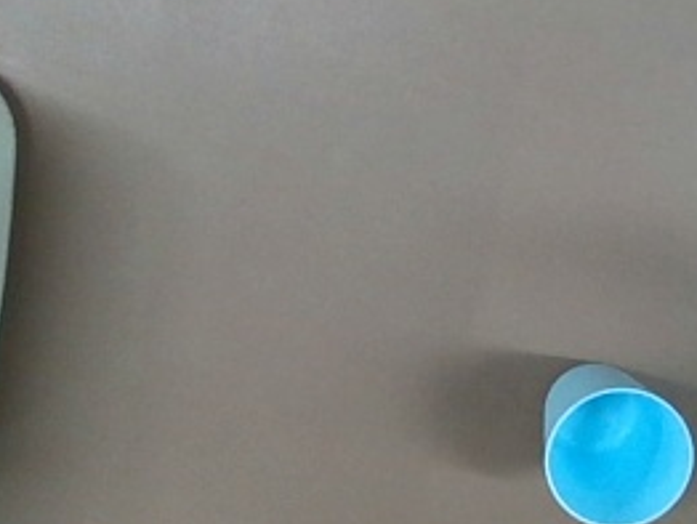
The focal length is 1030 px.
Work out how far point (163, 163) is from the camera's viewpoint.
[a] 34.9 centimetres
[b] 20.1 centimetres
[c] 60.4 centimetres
c
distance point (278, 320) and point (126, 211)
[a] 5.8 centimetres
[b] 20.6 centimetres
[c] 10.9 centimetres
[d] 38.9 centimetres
c
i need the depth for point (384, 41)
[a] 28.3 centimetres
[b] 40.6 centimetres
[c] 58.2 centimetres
c
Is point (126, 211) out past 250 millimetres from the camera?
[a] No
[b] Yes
b
